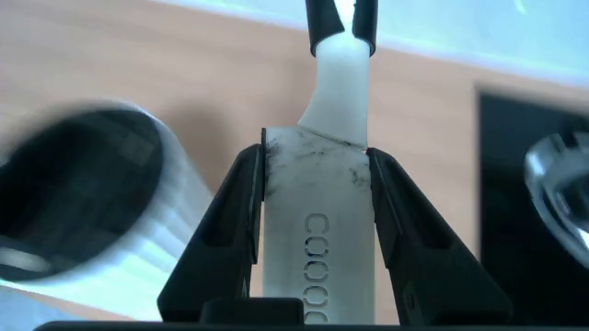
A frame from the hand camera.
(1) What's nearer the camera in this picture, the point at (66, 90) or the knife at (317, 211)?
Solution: the knife at (317, 211)
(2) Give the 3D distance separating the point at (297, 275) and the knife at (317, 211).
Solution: roughly 2.6 centimetres
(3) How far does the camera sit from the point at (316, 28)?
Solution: roughly 14.6 centimetres
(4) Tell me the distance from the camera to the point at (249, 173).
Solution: roughly 11.4 centimetres
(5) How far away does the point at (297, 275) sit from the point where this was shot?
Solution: roughly 11.8 centimetres
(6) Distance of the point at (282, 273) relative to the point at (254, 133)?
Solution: roughly 41.7 centimetres
